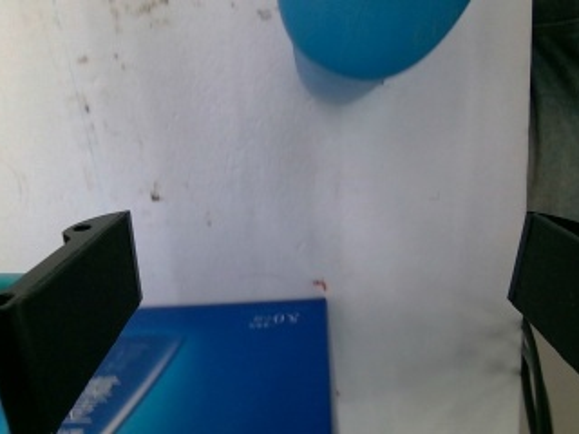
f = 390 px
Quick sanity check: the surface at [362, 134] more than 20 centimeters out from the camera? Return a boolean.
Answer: True
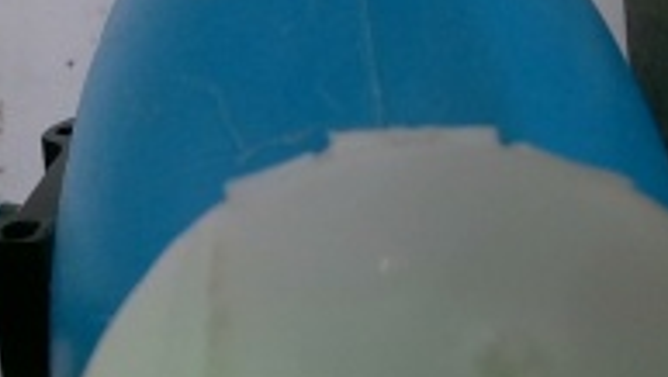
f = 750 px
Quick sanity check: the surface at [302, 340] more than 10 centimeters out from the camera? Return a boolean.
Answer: False
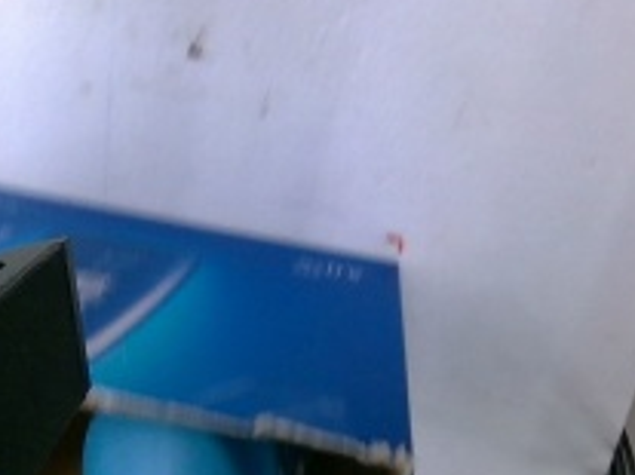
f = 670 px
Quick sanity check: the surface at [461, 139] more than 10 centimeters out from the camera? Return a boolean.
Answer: True
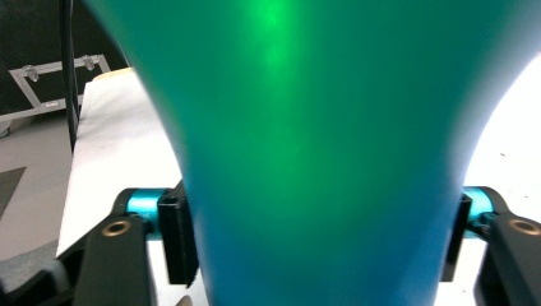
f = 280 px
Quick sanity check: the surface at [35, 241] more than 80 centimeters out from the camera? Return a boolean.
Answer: True
